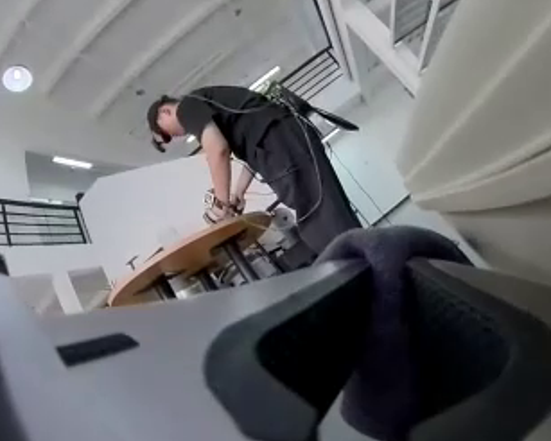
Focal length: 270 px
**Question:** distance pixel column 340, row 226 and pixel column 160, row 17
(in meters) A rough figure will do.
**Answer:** 5.94 meters

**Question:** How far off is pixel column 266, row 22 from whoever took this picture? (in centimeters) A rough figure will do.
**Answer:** 585 centimeters

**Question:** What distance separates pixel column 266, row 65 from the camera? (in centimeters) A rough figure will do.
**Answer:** 728 centimeters

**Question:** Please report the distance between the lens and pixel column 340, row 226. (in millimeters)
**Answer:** 1238 millimeters

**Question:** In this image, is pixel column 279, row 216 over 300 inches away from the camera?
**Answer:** no

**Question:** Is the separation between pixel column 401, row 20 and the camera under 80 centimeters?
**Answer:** no

